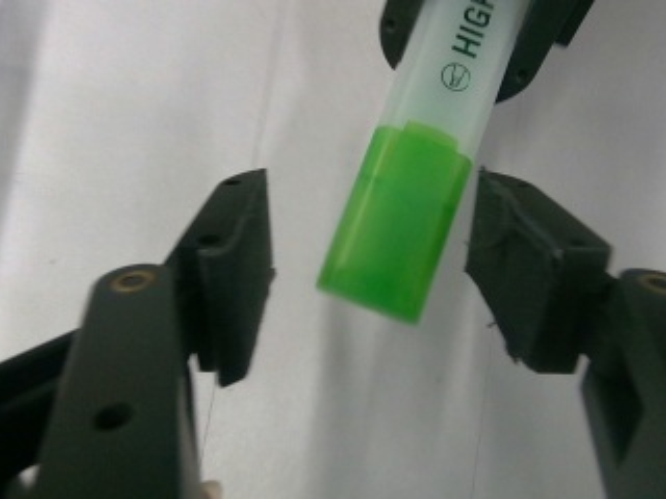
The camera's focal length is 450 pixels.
camera distance: the spot at (361, 179) less than the spot at (606, 312)? Return JSON. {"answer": false}
Which one's further back, the spot at (644, 177) or the spot at (167, 373)? Return JSON. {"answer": "spot at (644, 177)"}
Is the spot at (117, 408) more than 0.04 m from where the picture was taken? Return JSON. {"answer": true}
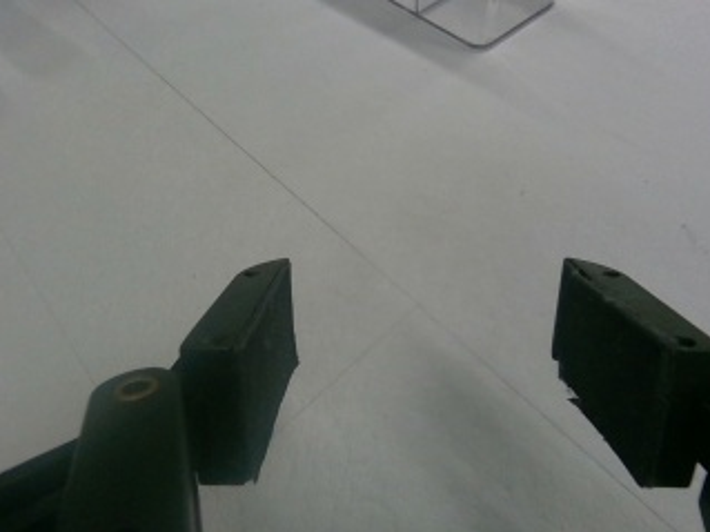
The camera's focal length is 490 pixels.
Is the spot at (403, 79) more than 0.1 m from where the picture was taken? Return JSON. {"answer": true}
